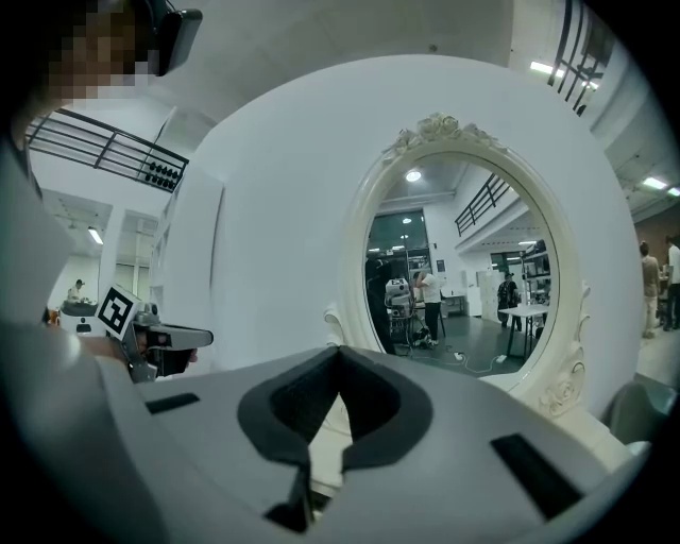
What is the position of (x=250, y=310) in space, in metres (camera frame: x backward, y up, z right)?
(-0.570, -0.166, -0.351)

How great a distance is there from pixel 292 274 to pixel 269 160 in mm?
584

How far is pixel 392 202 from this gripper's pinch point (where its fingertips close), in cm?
34.8

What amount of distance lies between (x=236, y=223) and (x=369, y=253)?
68.7 centimetres

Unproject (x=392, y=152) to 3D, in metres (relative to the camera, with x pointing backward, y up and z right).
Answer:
(-0.313, 0.269, 0.122)

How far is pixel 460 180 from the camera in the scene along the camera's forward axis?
30.3 centimetres

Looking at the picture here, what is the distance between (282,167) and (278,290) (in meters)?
0.513

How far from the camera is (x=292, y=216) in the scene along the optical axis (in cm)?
52.8

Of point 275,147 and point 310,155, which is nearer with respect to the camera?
point 310,155

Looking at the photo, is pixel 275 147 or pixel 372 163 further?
pixel 275 147

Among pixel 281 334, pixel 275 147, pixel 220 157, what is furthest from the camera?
pixel 220 157

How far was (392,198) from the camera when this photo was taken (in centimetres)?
34.9

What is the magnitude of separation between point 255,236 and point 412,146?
61.4 cm

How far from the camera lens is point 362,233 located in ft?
1.097

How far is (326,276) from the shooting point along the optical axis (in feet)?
1.470

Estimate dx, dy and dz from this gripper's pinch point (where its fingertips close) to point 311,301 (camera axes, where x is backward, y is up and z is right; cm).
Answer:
(-35.3, -4.3, -7.5)

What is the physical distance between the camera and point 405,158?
0.313m

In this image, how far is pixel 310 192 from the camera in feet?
1.663

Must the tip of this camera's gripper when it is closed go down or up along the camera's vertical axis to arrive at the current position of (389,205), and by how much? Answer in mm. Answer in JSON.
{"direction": "up", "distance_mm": 201}

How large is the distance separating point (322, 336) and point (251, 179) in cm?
79.9

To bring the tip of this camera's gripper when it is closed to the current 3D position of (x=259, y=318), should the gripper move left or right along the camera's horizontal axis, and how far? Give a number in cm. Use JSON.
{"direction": "left", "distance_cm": 29.0}

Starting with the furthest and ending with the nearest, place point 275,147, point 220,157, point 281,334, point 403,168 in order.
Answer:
point 220,157, point 275,147, point 281,334, point 403,168

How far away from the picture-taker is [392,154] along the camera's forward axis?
1.026 ft

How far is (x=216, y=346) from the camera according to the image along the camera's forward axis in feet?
2.172

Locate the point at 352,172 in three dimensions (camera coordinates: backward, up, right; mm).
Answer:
(-448, 295, 38)

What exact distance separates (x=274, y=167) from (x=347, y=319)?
702 mm

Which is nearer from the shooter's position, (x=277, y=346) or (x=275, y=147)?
(x=277, y=346)
